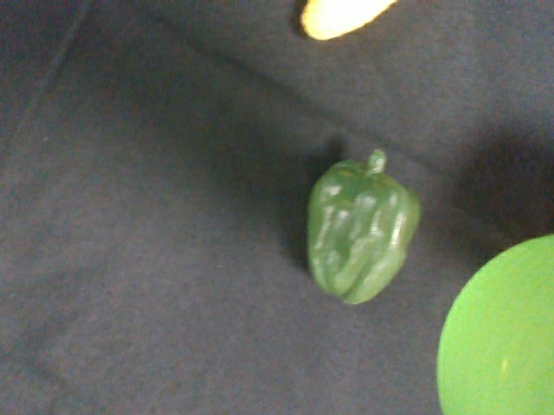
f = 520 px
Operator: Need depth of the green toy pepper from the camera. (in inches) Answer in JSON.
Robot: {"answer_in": 8.3}
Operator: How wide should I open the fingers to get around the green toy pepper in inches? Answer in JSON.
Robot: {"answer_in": 2.1}
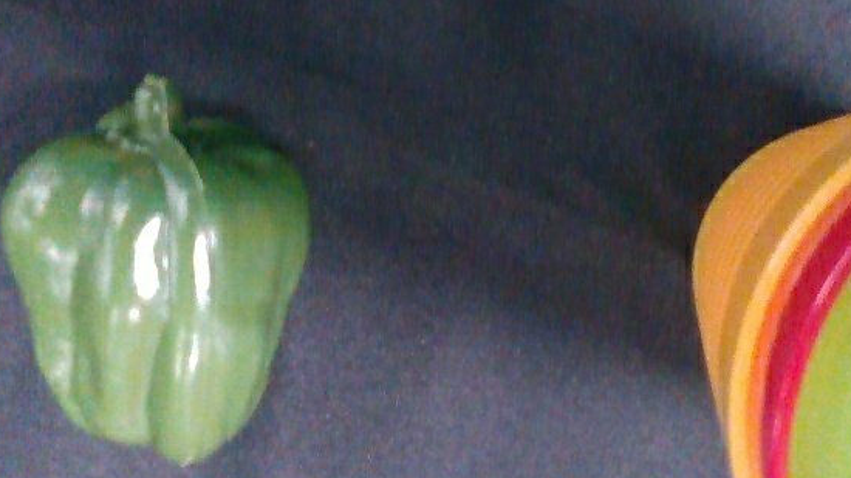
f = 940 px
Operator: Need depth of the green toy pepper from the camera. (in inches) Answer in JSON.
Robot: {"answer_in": 5.7}
